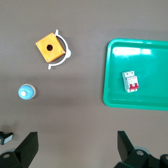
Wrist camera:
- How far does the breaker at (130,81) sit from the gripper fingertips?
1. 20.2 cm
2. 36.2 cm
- 2
